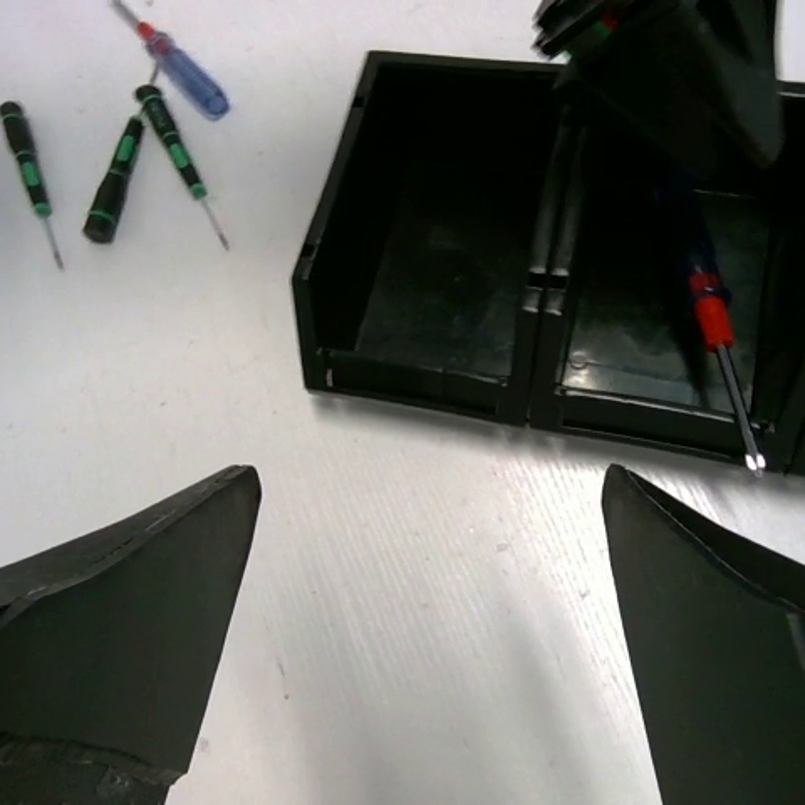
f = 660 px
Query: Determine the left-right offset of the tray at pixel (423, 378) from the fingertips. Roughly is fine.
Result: 0.01 m to the left
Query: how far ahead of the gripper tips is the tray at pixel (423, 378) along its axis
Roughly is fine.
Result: 0.14 m
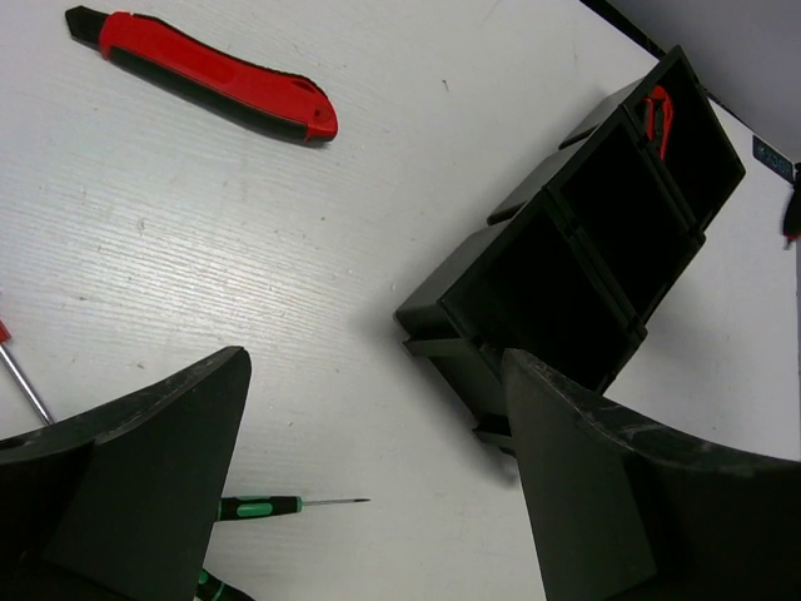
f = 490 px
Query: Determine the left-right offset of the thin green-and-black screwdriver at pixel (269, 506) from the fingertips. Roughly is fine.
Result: 0.07 m to the left
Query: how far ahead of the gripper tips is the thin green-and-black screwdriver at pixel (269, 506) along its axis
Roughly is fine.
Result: 0.01 m
